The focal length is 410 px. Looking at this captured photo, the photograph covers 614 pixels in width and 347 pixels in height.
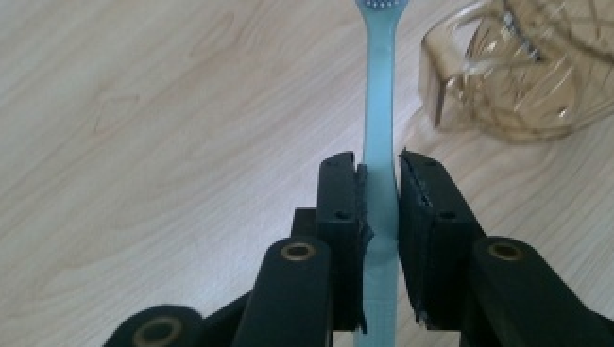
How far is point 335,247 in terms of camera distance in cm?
7.8

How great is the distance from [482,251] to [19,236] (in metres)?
0.25

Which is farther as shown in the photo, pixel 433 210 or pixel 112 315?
pixel 112 315

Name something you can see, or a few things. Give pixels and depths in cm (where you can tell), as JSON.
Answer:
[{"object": "light blue toothbrush", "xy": [380, 80], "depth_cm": 10.0}, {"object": "cup", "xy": [560, 42]}]

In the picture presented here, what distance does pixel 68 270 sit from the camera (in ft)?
0.74

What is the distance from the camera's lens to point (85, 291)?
22.1 centimetres

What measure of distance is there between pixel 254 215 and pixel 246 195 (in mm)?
12

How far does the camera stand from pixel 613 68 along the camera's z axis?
162mm

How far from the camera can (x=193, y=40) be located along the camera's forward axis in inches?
9.80

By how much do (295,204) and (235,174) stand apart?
1.48 inches

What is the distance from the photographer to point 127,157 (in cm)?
23.6

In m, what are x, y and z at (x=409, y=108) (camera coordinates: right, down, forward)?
(0.057, -0.037, 0.225)

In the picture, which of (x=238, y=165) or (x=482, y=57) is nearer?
(x=482, y=57)

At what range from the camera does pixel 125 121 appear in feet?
0.79

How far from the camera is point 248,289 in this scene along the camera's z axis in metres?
0.21

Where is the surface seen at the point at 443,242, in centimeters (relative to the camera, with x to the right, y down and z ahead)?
(2.6, 1.3, 7.5)

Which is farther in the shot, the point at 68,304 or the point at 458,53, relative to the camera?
the point at 68,304

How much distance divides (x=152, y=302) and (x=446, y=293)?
17.9 centimetres
